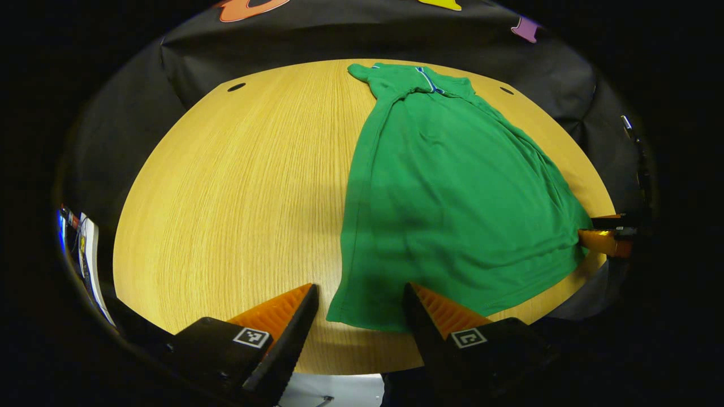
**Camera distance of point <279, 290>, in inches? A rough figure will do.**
Estimated at 5 inches.

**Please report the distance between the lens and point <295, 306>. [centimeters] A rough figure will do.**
I'd say 9 centimeters.

